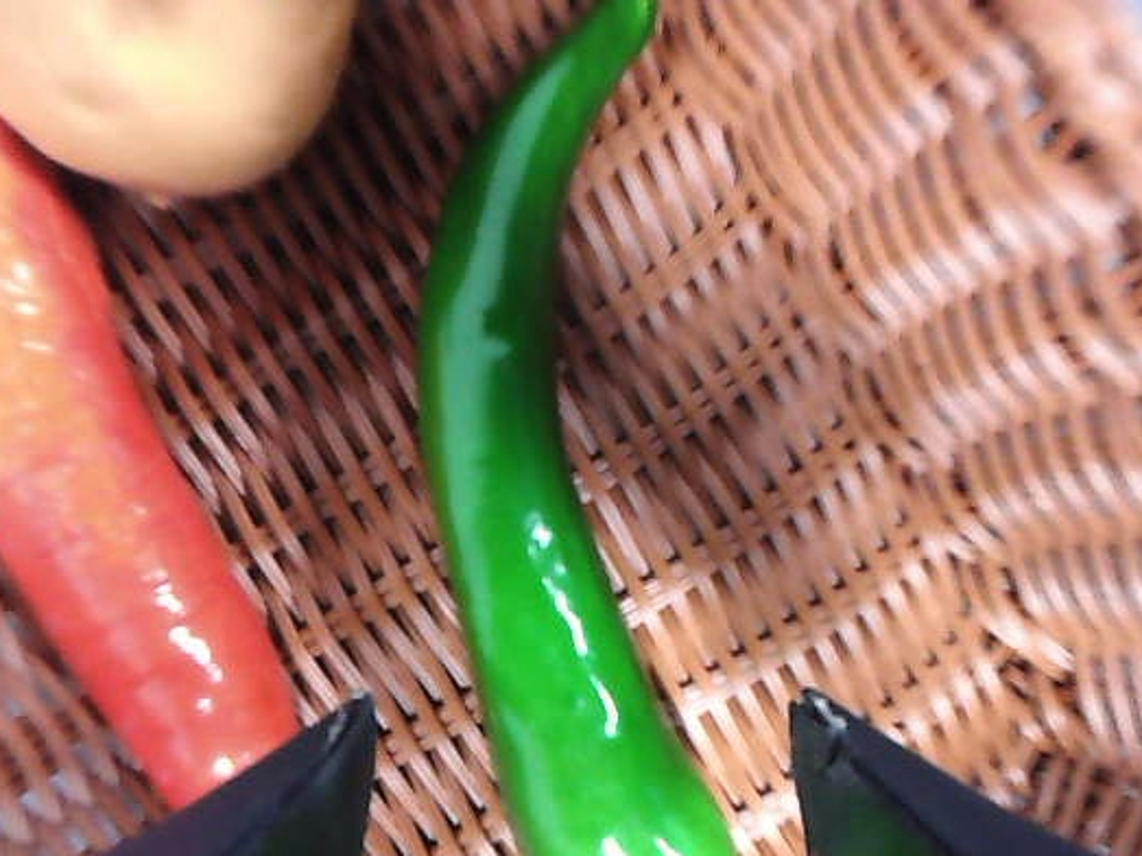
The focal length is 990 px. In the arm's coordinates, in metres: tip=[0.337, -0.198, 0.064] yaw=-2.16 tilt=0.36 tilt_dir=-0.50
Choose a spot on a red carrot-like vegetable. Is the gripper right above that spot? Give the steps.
Red carrot-like vegetable: at (57, 459)
Where the gripper would land: (588, 707)
Error right in the picture ≈ -0.075 m
Error up in the picture ≈ 0.037 m
Picture right, in the arm's axes = (cos(yaw), sin(yaw)) = (cos(-2.16), sin(-2.16)) = (-0.556, -0.831)
Picture up, in the arm's axes = (-sin(yaw), cos(yaw)) = (0.831, -0.556)
Move = error right · picture right + error up · picture up = -0.075 · (-0.556, -0.831) + 0.037 · (0.831, -0.556) = (0.072, 0.042) m
Goal = tip + move = (0.337, -0.198) + (0.072, 0.042) = (0.409, -0.156) m
Length of the move = √(0.072² + 0.042²) = 0.083 m
Lined up (within 0.02 m)? 0.083 ≥ 0.02, so no
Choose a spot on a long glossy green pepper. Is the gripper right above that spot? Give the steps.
Long glossy green pepper: at (538, 588)
Where the gripper would land: (588, 707)
Error right in the picture ≈ -0.007 m
Error up in the picture ≈ 0.018 m
Picture right, in the arm's axes = (cos(yaw), sin(yaw)) = (cos(-2.16), sin(-2.16)) = (-0.556, -0.831)
Picture up, in the arm's axes = (-sin(yaw), cos(yaw)) = (0.831, -0.556)
Move = error right · picture right + error up · picture up = -0.007 · (-0.556, -0.831) + 0.018 · (0.831, -0.556) = (0.019, -0.004) m
Goal = tip + move = (0.337, -0.198) + (0.019, -0.004) = (0.356, -0.202) m
Length of the move = √(0.019² + (-0.004)²) = 0.019 m
Lined up (within 0.02 m)? 0.019 < 0.02, so yes
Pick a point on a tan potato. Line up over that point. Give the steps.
Tan potato: at (147, 77)
Where the gripper would land: (588, 707)
Error right in the picture ≈ -0.053 m
Error up in the picture ≈ 0.083 m
Picture right, in the arm's axes = (cos(yaw), sin(yaw)) = (cos(-2.16), sin(-2.16)) = (-0.556, -0.831)
Picture up, in the arm's axes = (-sin(yaw), cos(yaw)) = (0.831, -0.556)
Move = error right · picture right + error up · picture up = -0.053 · (-0.556, -0.831) + 0.083 · (0.831, -0.556) = (0.098, -0.002) m
Goal = tip + move = (0.337, -0.198) + (0.098, -0.002) = (0.435, -0.200) m
Length of the move = √(0.098² + (-0.002)²) = 0.098 m
Lined up before the move (within 0.02 m)? 0.098 ≥ 0.02, so no
